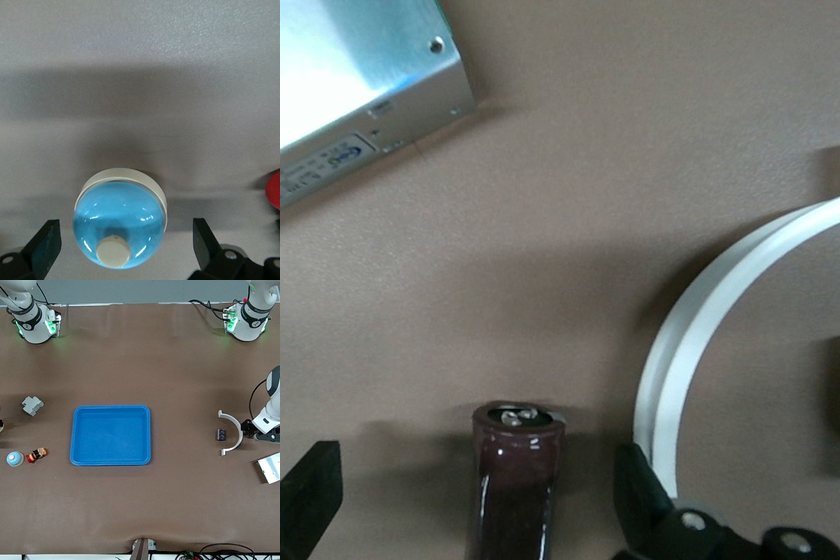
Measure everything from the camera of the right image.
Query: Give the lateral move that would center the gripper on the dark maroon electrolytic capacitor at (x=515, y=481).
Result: right: 1.3 centimeters
